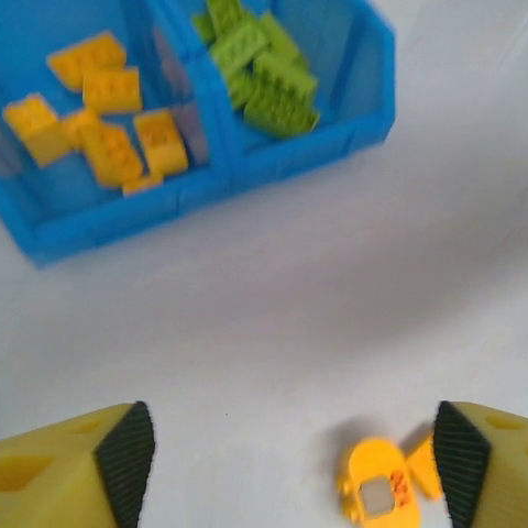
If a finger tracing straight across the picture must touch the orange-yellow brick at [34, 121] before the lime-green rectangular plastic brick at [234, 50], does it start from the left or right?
Left.
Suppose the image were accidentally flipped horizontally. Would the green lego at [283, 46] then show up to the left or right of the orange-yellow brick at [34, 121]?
Left.
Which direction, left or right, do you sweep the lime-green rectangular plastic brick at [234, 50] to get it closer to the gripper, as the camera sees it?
Right.
